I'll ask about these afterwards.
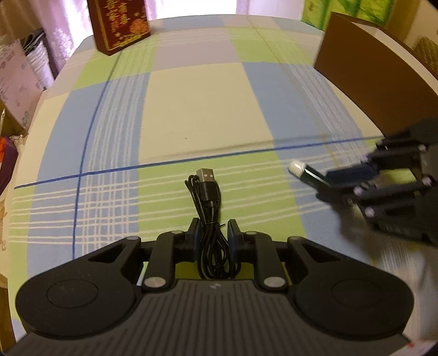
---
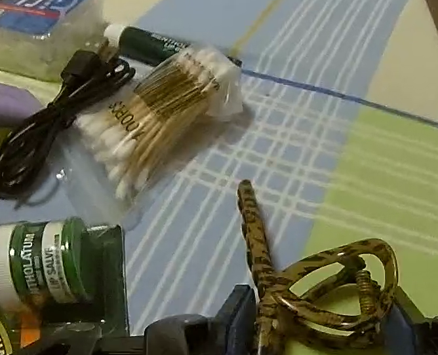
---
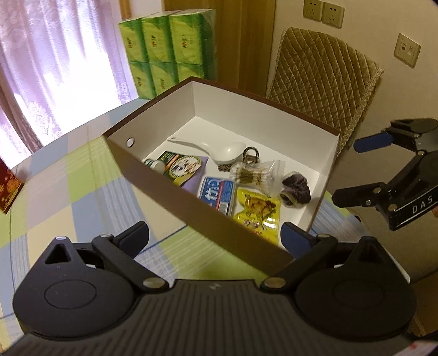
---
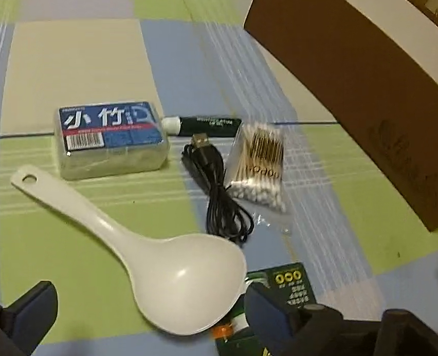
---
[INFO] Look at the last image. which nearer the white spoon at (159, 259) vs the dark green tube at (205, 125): The white spoon
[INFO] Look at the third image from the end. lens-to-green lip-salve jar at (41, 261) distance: 15.6 cm
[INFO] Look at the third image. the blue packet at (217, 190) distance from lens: 34.1 cm
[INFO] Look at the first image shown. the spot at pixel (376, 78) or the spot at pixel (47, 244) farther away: The spot at pixel (376, 78)
